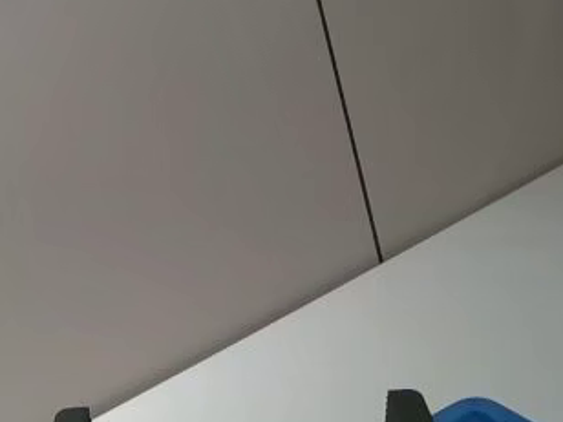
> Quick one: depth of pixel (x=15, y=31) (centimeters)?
46.0 cm, roughly.
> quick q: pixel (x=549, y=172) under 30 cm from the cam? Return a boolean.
False
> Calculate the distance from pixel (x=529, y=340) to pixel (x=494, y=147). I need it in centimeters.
It comes to 25.5 cm.
